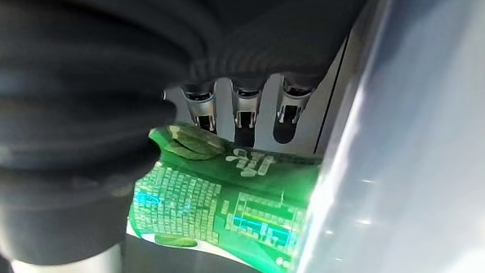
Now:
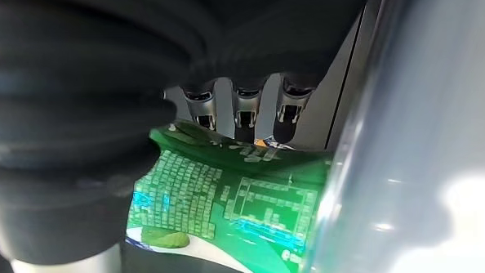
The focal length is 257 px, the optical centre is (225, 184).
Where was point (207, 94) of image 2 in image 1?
on the gripper
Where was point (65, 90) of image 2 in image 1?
on the gripper
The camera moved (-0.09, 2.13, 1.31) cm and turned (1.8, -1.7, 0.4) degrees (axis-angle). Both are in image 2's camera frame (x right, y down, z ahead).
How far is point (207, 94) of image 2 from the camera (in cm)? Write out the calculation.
Same point in image 1: it moves with the camera, so can't triangulate
Estimated depth ≈ 14.1 cm
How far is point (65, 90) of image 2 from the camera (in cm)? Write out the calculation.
Same point in image 1: it moves with the camera, so can't triangulate
Estimated depth ≈ 4.1 cm
